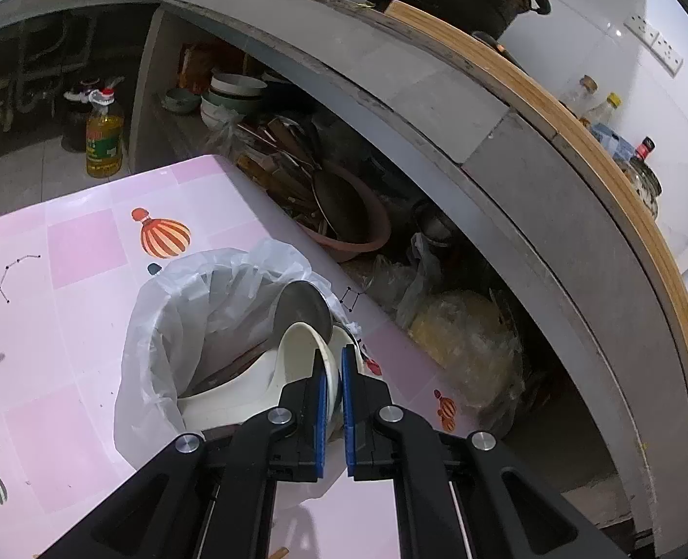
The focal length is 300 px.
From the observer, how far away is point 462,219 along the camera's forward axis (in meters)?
0.236

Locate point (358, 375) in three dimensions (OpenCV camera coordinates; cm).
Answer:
(0.5, 3.3, 10.1)

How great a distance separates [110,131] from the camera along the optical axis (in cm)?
71.4

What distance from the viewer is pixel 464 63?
0.487 ft

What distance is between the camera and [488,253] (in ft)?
0.757

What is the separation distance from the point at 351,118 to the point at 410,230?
16.30 inches

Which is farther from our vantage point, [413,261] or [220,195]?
[413,261]

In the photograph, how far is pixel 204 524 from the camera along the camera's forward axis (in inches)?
1.90

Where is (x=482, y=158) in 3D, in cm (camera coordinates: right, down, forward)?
(9.0, -7.8, 16.7)

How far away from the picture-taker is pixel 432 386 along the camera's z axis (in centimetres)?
35.8

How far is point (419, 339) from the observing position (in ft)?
1.369

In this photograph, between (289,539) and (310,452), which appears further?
(289,539)

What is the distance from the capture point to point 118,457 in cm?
15.9

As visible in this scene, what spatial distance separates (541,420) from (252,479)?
0.569 meters

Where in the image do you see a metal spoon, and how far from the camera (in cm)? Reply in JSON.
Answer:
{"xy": [306, 311], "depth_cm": 13.3}

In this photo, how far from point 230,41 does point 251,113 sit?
0.297 metres

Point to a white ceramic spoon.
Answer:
(308, 353)

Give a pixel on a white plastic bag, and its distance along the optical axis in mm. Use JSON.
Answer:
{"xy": [165, 314], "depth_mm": 108}

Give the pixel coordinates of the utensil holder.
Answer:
(238, 396)

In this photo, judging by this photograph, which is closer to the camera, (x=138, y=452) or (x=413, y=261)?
(x=138, y=452)

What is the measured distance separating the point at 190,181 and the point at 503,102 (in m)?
0.381
